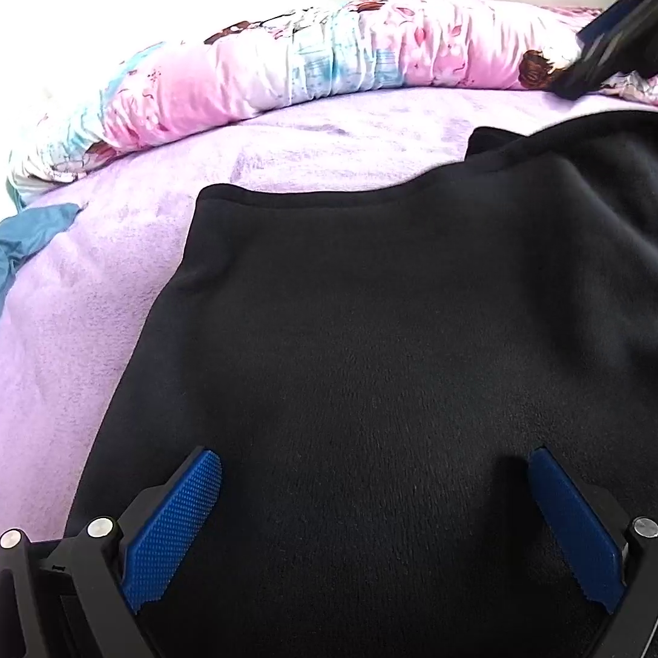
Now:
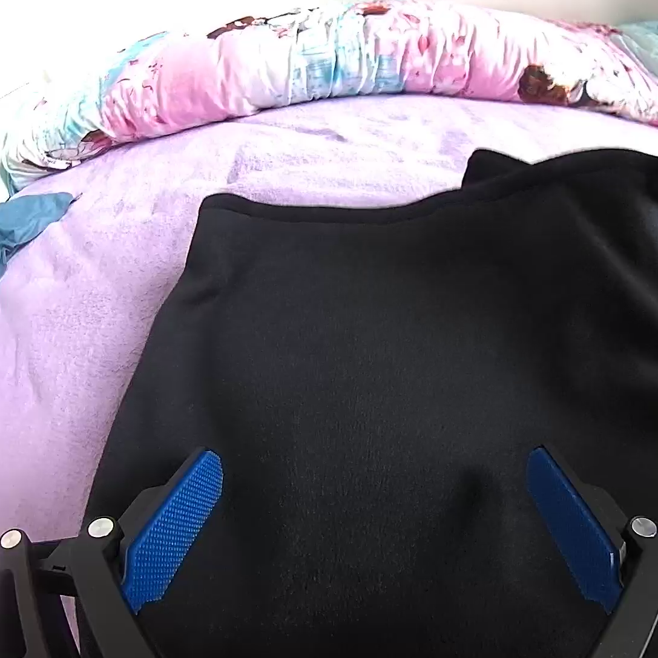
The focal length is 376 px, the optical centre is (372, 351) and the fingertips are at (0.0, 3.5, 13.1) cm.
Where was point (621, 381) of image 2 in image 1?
[642, 346]
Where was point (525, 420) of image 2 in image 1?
[536, 392]
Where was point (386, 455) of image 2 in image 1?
[382, 430]
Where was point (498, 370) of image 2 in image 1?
[508, 336]
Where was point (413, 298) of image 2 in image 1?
[412, 268]
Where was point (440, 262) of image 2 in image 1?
[440, 231]
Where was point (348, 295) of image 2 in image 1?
[344, 269]
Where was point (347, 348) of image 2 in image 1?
[343, 322]
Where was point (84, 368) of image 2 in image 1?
[88, 368]
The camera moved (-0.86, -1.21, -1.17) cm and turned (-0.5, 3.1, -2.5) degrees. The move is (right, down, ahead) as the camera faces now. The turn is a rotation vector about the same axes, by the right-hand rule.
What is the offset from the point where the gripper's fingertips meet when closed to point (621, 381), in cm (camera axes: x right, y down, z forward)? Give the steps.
In image 1: (642, 346)
Lens distortion: too large to triangulate
Depth by eye ≈ 13.9 cm
Right of the camera ≈ 11.0 cm
Down from the camera ≈ 1.3 cm
From the fingertips = (right, down, depth) - fingertips = (11.0, 1.3, 13.9) - (0.0, 3.5, 13.1) = (11.0, -2.2, 0.8) cm
Between the fingers? no
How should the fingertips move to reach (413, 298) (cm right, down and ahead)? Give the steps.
In image 1: (412, 268)
Lens distortion: small
With the camera's turn undone = (412, 268) rotated by (0.5, -3.1, 2.5) degrees = (395, 266)
Disparity in y = 266 - 298 = -32 px
Pixels from centre = 266 - 351 = -85 px
Depth = (focal length × move down - pixels from centre × move ahead) / disparity = (376 × (-1.21) - (-85) × (-1.17)) / (-32) = (-454.96 - 99.45) / (-32) = -554.41 / (-32) = 17.3 cm
Right of the camera = (x - centre x) × depth / focal length = (413 - 372) × 17.3 / 376 = 1.9 cm
Down from the camera = (y - centre y) × depth / focal length = (298 - 351) × 17.3 / 376 = -2.4 cm
From the fingertips = (right, down, depth) - fingertips = (1.9, -2.4, 17.3) - (0.0, 3.5, 13.1) = (1.9, -5.9, 4.2) cm
Between the fingers? no
